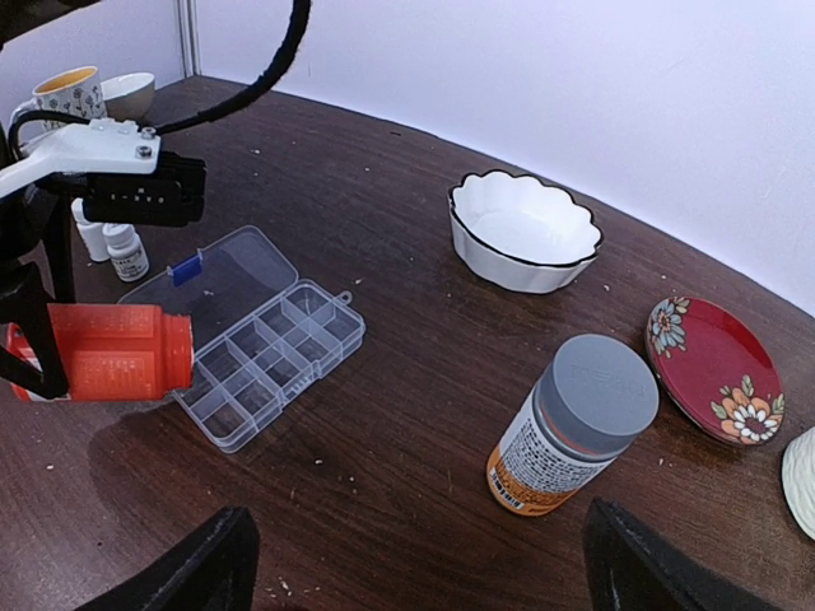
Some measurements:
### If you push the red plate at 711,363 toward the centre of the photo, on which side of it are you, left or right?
Right.

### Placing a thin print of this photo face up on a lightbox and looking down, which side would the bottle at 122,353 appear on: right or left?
Left.

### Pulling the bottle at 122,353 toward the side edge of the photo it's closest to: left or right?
Left.

